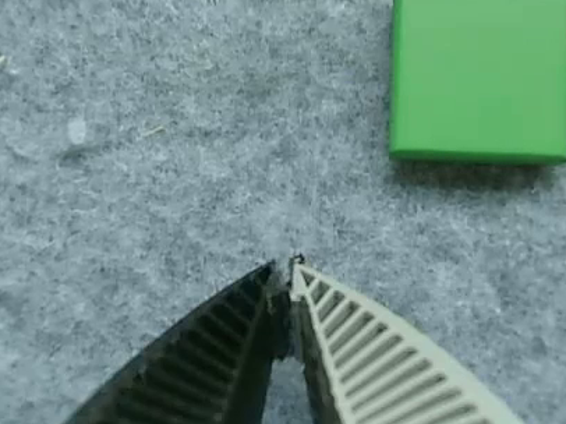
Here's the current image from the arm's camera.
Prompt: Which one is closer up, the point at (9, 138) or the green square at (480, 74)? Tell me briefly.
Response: Looks like the green square at (480, 74).

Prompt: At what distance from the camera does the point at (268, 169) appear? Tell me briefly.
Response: 13.6 centimeters.

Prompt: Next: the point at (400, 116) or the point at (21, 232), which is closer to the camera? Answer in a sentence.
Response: The point at (400, 116) is nearer.

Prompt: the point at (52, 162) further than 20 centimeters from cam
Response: No.

